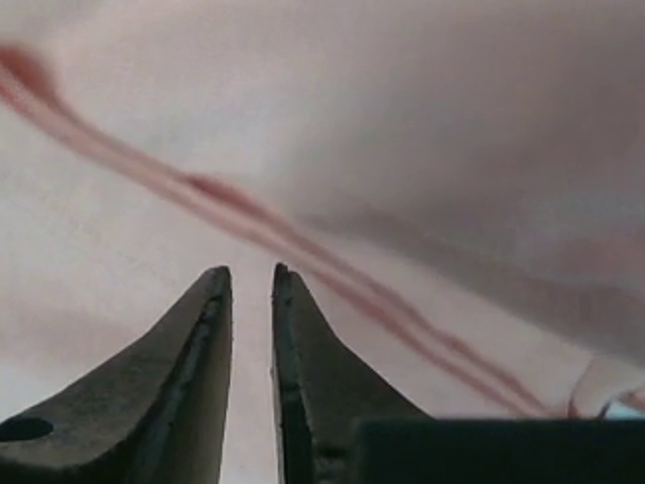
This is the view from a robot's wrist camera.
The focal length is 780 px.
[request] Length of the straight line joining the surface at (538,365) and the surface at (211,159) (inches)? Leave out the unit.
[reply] 3.3
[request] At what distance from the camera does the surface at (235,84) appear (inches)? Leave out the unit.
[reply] 5.6
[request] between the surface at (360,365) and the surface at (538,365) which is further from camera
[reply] surface at (538,365)
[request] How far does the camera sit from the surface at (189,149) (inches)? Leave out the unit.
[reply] 6.0
